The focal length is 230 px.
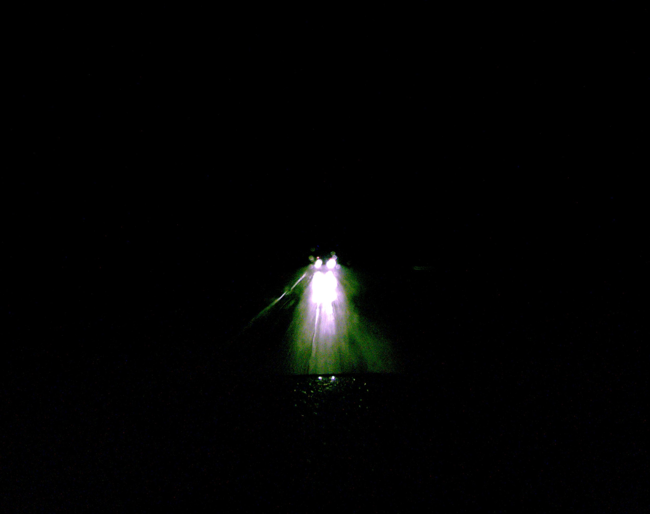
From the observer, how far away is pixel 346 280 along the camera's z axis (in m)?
16.0

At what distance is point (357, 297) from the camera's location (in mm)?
9422

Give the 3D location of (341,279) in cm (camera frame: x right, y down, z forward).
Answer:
(113, 149, 1730)

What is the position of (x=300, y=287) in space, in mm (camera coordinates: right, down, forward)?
(-1525, 1625, 13383)

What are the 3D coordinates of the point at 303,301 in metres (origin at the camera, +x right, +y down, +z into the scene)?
(-0.89, 1.64, 8.97)

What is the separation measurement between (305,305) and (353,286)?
515 cm

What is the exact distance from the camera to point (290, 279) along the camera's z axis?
17.1 metres

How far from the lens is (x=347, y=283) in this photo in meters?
14.1

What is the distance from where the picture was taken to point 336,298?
366 inches

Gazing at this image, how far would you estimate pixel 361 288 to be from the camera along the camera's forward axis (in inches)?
470

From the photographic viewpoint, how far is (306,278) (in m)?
18.9

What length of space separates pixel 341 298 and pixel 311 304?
157 centimetres

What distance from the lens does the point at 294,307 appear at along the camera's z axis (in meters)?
7.97

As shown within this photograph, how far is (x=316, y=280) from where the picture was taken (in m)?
17.0

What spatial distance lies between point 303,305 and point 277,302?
1.09m
